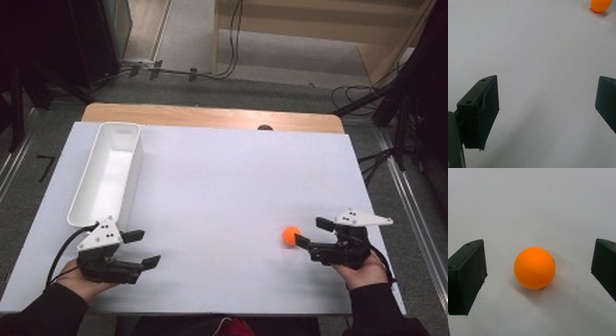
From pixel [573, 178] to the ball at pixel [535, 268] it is eighteen centimetres.
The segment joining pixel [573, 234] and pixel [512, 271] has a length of nine centimetres.
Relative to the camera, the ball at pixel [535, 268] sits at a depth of thirteen centimetres.
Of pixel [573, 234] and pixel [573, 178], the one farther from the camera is pixel [573, 178].
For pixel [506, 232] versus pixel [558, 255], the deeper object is pixel [506, 232].
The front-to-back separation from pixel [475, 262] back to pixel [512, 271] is eight centimetres.
